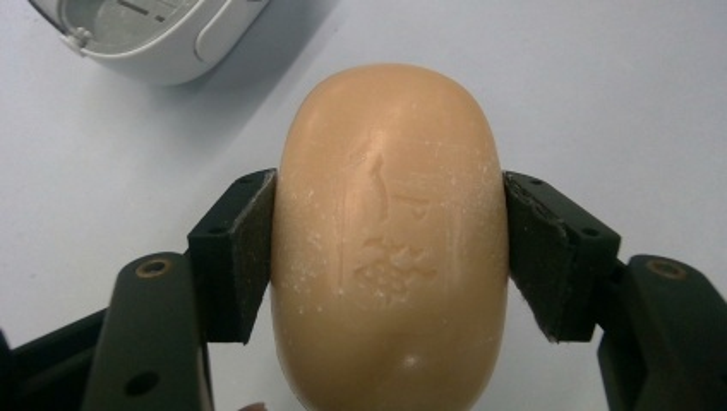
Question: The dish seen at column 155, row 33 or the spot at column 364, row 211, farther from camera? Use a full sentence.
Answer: Looking at the dish seen at column 155, row 33 and the spot at column 364, row 211, the one further back is the dish seen at column 155, row 33.

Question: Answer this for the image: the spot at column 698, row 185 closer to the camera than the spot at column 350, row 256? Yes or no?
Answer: no

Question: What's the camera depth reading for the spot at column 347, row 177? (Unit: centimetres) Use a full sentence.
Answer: In this image, the depth of the spot at column 347, row 177 is roughly 8.5 centimetres.

